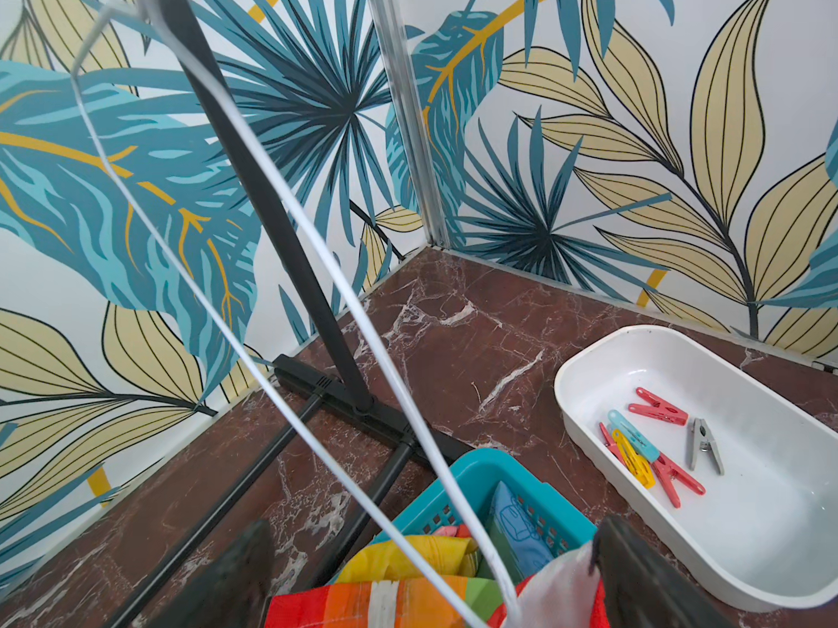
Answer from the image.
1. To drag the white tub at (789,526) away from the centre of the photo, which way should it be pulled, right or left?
Right
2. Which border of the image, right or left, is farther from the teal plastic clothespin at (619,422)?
Left
